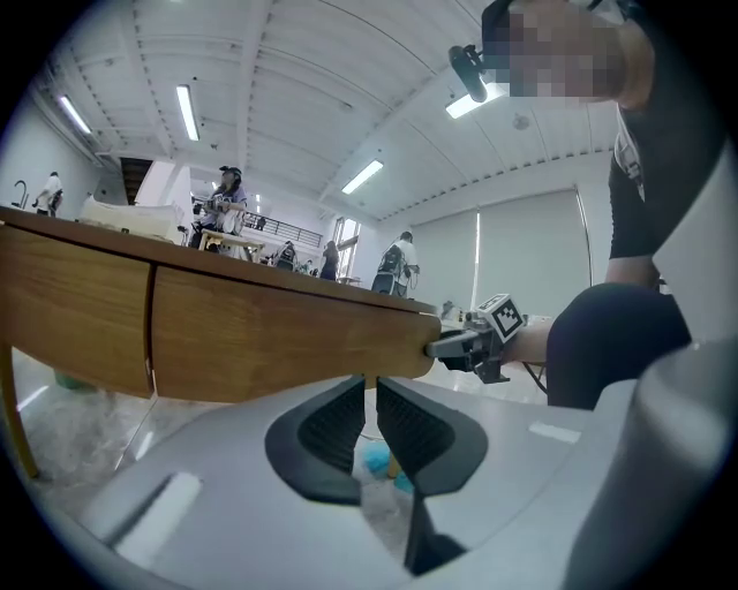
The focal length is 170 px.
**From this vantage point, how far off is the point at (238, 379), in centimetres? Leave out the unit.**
14.2

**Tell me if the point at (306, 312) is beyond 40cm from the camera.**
no

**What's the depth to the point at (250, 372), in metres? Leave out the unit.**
0.148

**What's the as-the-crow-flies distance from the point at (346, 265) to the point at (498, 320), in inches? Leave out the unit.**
220.1

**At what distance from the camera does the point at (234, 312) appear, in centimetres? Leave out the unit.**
14.0

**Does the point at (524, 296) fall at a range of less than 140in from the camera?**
yes

